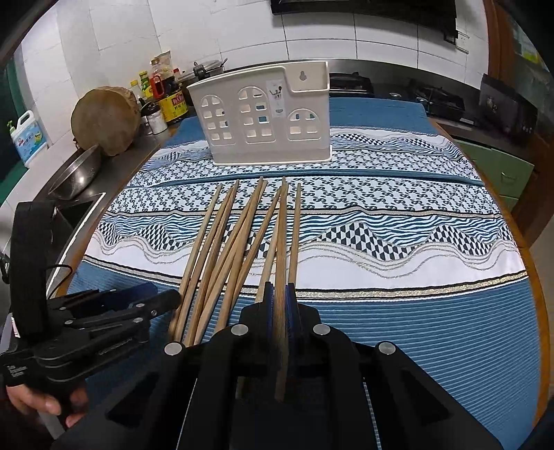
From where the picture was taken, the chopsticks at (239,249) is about 215 millimetres away.
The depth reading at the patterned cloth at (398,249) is 188 millimetres.
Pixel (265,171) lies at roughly 290 millimetres from the camera.
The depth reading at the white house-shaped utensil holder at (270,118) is 250 millimetres.
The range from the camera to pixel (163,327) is 174 millimetres.
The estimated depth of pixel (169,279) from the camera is 209 millimetres.
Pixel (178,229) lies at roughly 256 millimetres from the camera.
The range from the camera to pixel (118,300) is 156 millimetres.
